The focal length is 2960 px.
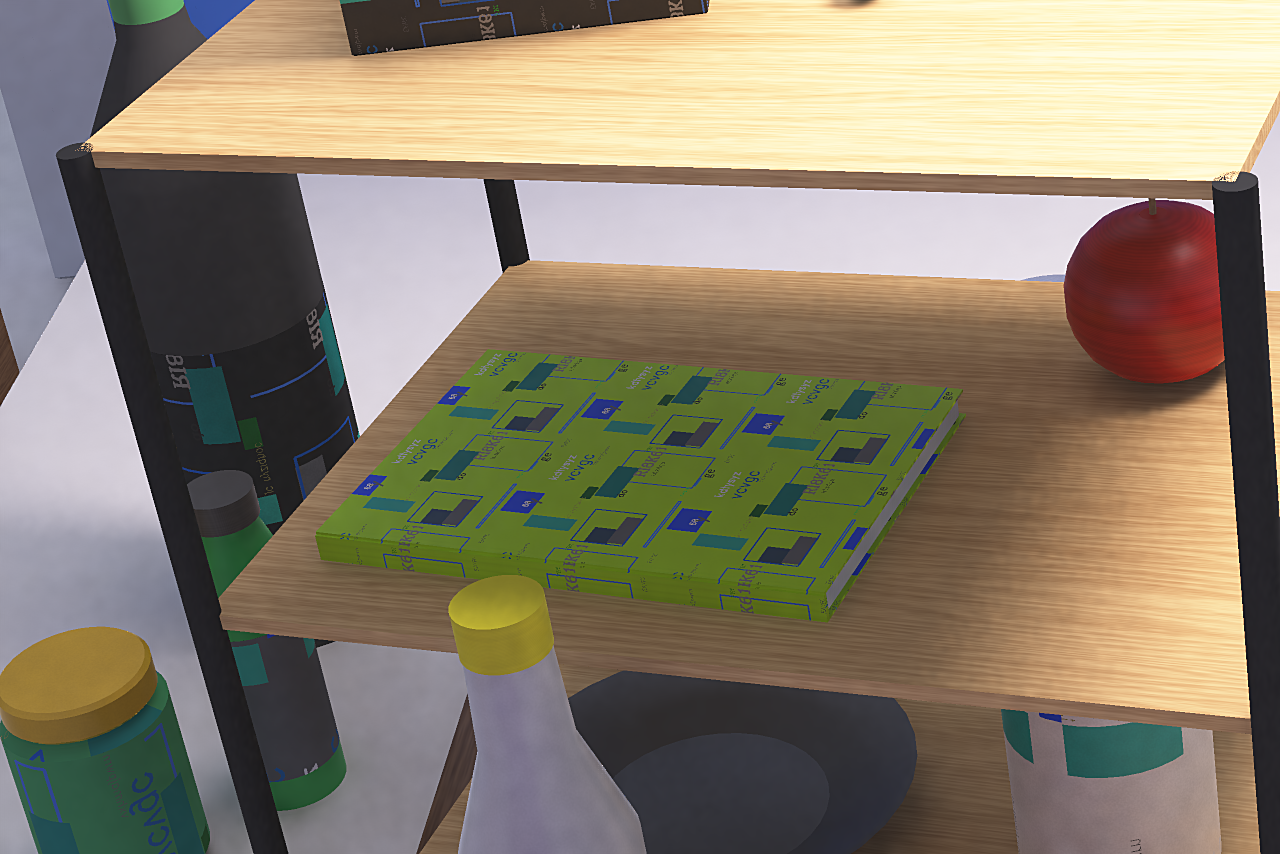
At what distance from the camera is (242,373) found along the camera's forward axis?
126.6 cm

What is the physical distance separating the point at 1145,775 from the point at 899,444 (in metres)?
0.147

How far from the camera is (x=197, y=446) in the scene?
128.7 centimetres

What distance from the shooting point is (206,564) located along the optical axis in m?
1.011

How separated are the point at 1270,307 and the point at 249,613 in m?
0.388

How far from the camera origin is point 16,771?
116.6 centimetres

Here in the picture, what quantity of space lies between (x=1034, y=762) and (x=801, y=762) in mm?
153

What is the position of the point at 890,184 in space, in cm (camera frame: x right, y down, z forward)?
(7.0, -6.8, 82.8)

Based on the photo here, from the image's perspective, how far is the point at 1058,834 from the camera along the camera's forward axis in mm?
1062

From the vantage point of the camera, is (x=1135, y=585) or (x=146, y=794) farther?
(x=146, y=794)

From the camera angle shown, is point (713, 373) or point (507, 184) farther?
point (507, 184)

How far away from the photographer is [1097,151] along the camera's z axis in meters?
0.817

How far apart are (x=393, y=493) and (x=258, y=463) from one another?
0.816ft

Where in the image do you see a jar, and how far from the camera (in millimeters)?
(98,748), 1149 millimeters

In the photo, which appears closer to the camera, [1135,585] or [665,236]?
[1135,585]

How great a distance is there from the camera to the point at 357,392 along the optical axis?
1543 mm

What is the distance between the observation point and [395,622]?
0.998 m

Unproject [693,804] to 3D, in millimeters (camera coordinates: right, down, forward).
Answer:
(21, 149, 1172)
